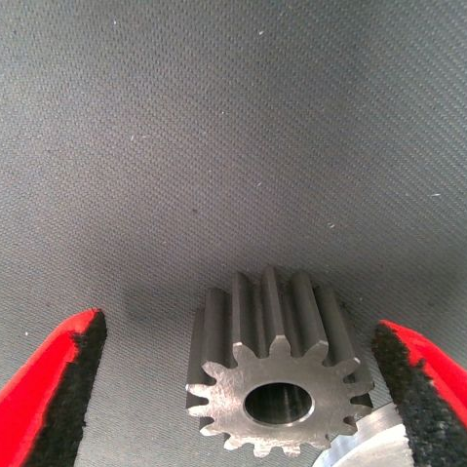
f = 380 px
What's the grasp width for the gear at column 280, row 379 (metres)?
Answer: Roughly 0.038m.
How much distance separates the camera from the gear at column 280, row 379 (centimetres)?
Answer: Roughly 7.7cm from the viewpoint.
